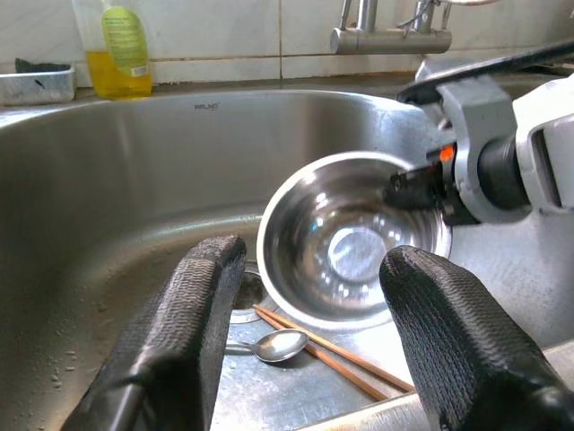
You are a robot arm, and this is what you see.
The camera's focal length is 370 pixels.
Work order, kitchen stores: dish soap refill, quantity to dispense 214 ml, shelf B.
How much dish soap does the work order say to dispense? 214 ml
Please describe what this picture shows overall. A shiny metal bowl, a spoon and a pair of chopsticks are in a stainless steel sink. A mechanical gripper reaches in from the right at the bowl's rim, and two dark textured gripper fingers are in the foreground. Behind the sink are a tiled wall, a tap and a bottle of yellow liquid with a green label.
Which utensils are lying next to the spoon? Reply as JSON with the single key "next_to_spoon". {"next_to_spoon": "chopsticks"}
i need the depth for the spoon at column 278, row 344
Report lengths in cm. 36.3cm
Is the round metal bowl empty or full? Empty
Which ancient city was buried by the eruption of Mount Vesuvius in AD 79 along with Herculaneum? Pompeii
depth from camera for the point at column 143, row 136
Report lengths in cm. 44.9cm
